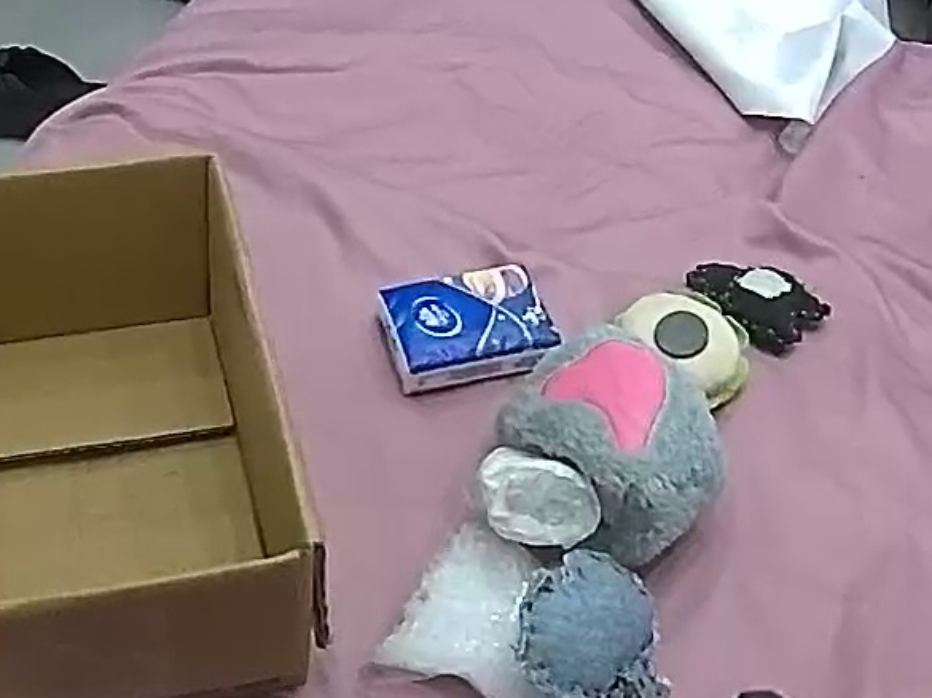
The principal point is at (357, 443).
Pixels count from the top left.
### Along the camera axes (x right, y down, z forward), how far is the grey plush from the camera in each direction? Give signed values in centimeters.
(9.6, 1.0, 41.1)

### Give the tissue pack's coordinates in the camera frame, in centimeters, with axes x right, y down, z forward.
(5.5, -4.1, 51.0)

